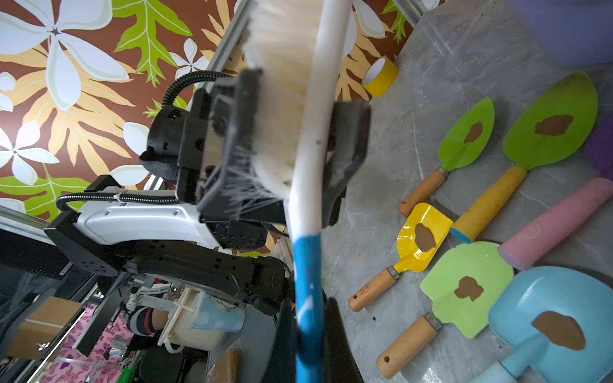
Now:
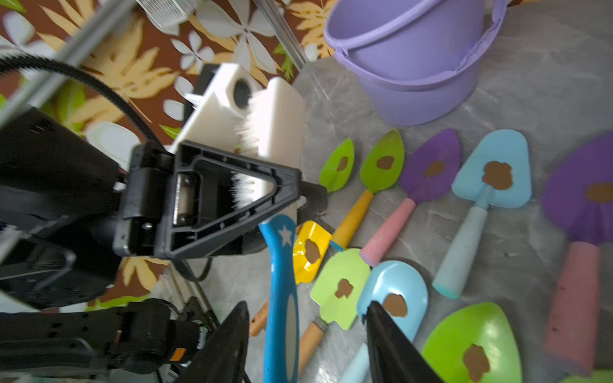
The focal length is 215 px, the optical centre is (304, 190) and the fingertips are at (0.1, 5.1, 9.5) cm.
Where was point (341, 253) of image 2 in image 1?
[466, 245]
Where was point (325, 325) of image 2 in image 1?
[439, 323]
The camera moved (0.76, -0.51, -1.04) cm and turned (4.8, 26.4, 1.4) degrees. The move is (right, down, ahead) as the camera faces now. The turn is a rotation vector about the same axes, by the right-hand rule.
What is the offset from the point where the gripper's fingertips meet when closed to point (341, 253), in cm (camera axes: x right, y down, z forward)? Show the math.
In image 1: (466, 245)
Lens distortion: small
With the camera's turn undone = (466, 245) rotated by (-4.8, -26.4, -1.4) degrees = (347, 250)
Shift in x = 347 - 341 = 6 px, too small to triangulate
Estimated depth ≈ 32.9 cm
Right of the camera ≈ 5.6 cm
Down from the camera ≈ 8.9 cm
From the fingertips = (right, down, depth) - fingertips = (5.6, 8.9, 32.9) - (0.1, 5.1, 9.5) = (5.5, 3.8, 23.4) cm
Would the fingertips close on that exact spot? no
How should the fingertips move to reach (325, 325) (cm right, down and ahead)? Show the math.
In image 1: (439, 323)
Lens distortion: small
With the camera's turn undone = (439, 323) rotated by (-4.8, -26.4, -1.4) degrees = (332, 324)
Shift in x = 332 - 325 = 7 px, too small to triangulate
Estimated depth ≈ 29.4 cm
Right of the camera ≈ 2.8 cm
Down from the camera ≈ 17.1 cm
From the fingertips = (right, down, depth) - fingertips = (2.8, 17.1, 29.4) - (0.1, 5.1, 9.5) = (2.7, 12.0, 19.9) cm
Would the fingertips close on that exact spot? no
